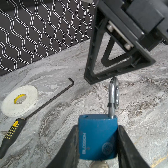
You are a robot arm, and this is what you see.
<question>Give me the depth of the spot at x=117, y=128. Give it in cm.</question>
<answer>I'd say 8.7 cm.</answer>
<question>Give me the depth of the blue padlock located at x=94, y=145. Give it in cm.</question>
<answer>I'd say 8.5 cm.</answer>
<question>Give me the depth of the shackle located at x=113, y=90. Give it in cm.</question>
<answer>I'd say 9.3 cm.</answer>
